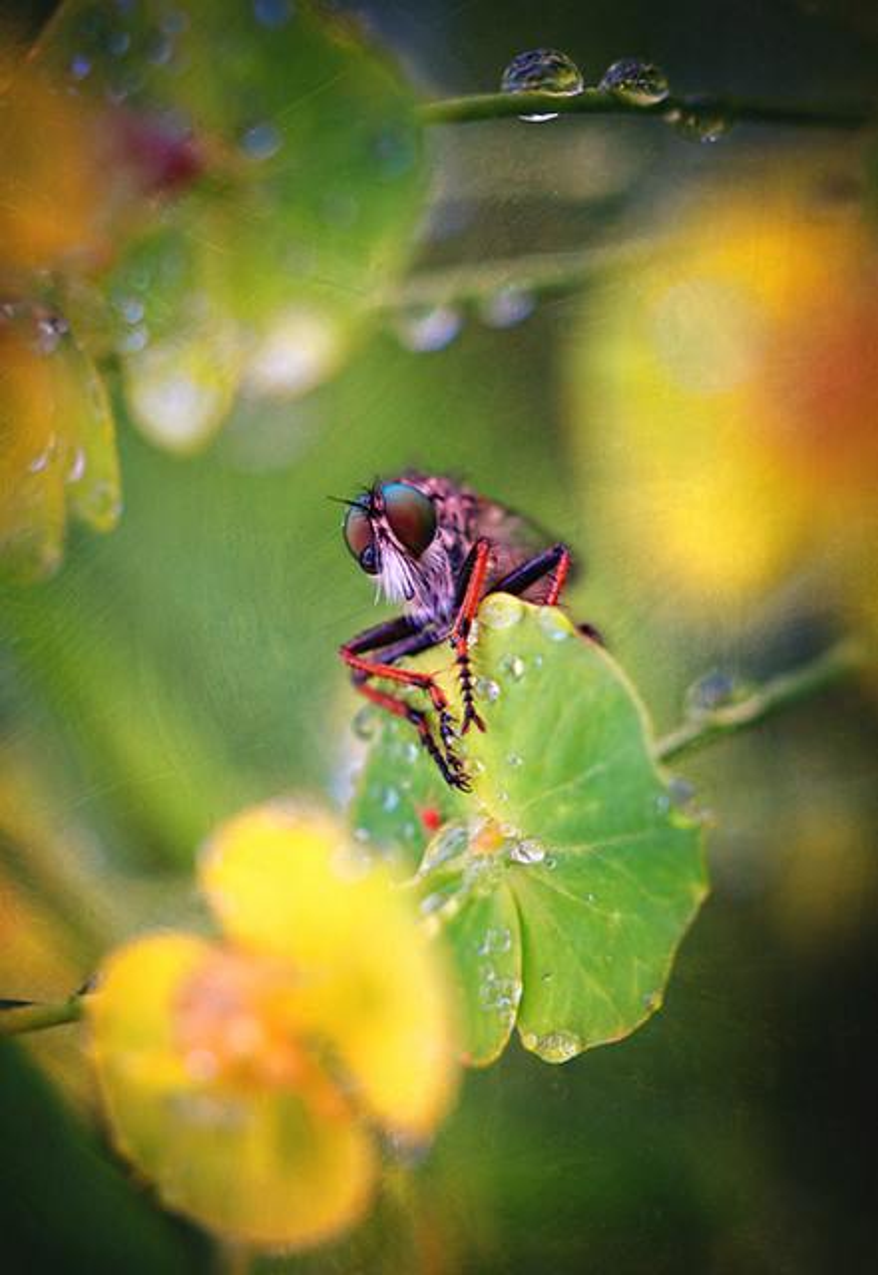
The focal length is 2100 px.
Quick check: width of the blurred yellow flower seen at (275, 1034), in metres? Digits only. 0.012
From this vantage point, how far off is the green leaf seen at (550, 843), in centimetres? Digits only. 6.1
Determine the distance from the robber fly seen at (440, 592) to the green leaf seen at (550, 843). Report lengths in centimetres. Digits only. 0.8
